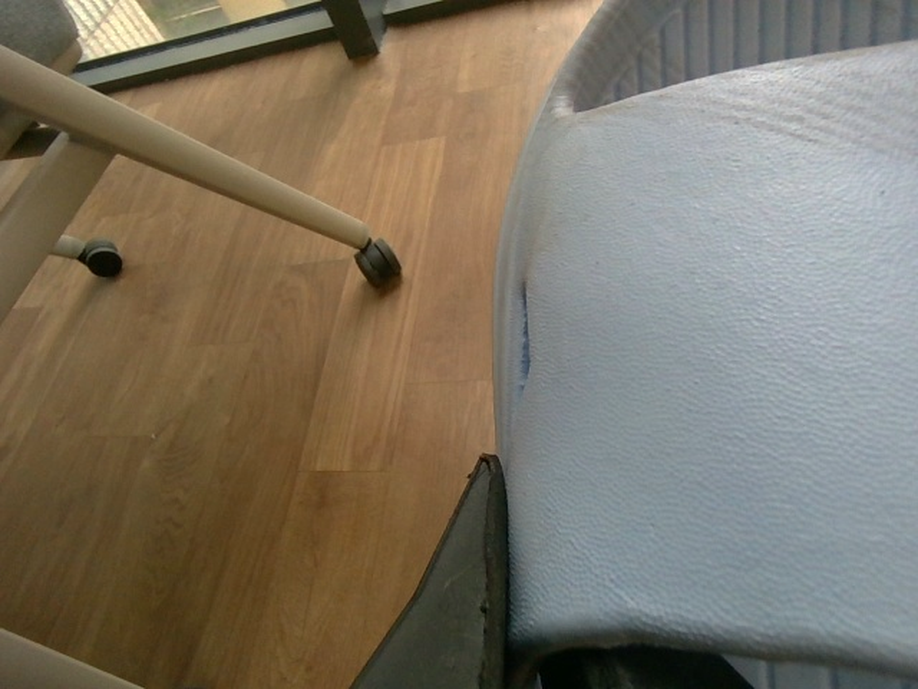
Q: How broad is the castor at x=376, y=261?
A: ~5 cm
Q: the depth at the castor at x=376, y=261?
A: ~69 cm
